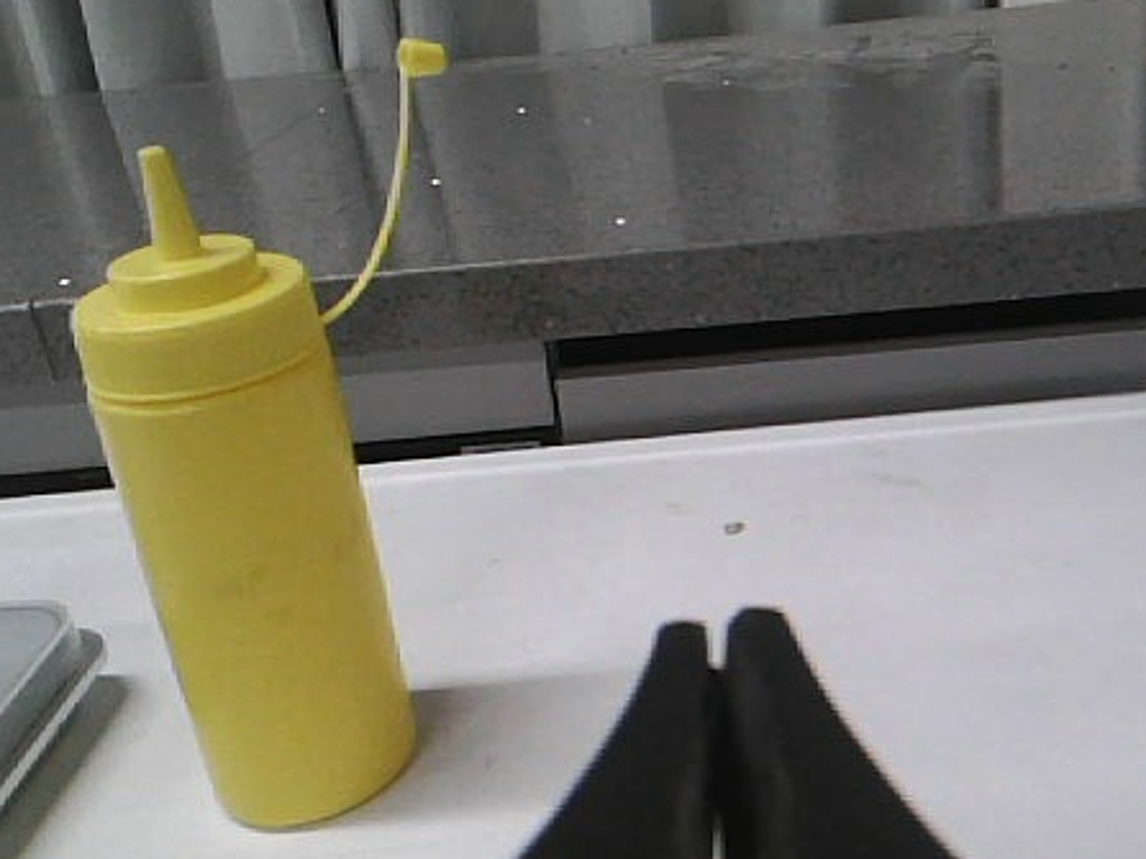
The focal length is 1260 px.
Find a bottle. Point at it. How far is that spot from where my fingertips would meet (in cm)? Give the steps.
Where the fingertips would meet: pixel (752, 712), depth ≈ 11.7 cm
Bottle: pixel (201, 342), depth ≈ 32.0 cm
Ahead = object depth - fingertip depth = 32.0 - 11.7 = 20.3 cm
Right of the fingertips ≈ -13.4 cm
Down from the fingertips ≈ -3.8 cm
Distance = sqrt(ahead^2 + right^2 + down^2) = sqrt(20.3^2 + (-13.4)^2 + (-3.8)^2) = 24.6 cm
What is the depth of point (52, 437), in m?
0.62
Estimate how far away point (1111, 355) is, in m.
0.61
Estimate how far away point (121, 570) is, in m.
0.54
